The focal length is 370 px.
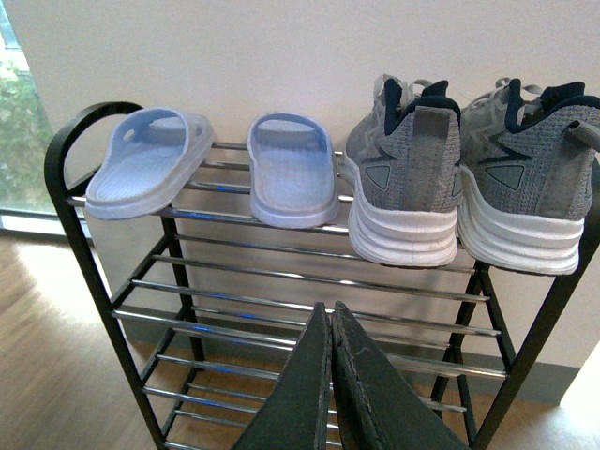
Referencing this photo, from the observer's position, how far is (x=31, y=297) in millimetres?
974

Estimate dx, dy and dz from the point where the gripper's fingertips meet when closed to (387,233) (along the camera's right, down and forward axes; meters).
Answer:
(0.048, -0.020, 0.141)

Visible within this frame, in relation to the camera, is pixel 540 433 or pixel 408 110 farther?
pixel 540 433

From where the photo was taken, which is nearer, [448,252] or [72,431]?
[448,252]

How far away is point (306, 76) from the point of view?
1.480ft

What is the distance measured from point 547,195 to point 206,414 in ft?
2.225

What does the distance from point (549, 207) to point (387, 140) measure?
105 mm

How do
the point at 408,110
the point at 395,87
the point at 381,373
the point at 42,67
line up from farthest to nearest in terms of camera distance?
the point at 42,67, the point at 395,87, the point at 408,110, the point at 381,373

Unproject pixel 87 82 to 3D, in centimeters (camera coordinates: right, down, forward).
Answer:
(-28.7, -19.9, 49.9)

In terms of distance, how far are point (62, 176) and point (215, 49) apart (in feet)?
0.758

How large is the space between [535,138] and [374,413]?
0.218m

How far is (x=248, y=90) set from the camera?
0.471 meters

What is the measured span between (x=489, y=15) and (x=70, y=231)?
0.484m

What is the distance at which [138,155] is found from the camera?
0.402 meters

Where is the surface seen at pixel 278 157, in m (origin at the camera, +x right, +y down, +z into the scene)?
(-0.023, -0.077, 0.400)

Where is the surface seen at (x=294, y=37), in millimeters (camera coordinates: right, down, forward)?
(-6, -222, 429)

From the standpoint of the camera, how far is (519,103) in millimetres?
263

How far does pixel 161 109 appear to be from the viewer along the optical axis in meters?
0.391

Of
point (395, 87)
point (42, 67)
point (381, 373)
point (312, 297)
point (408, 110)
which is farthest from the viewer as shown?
point (312, 297)

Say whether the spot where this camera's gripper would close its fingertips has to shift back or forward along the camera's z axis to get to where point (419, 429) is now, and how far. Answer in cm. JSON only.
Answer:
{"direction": "back", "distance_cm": 4.1}

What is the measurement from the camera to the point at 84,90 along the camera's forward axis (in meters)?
0.506

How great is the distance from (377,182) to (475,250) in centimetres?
8.7

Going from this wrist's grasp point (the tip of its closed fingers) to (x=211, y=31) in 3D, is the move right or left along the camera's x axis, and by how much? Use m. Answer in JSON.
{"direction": "left", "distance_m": 0.113}

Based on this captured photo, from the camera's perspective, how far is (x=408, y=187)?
22.5 cm

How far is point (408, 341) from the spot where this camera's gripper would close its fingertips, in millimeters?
627

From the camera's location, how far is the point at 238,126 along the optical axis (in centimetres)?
49.9
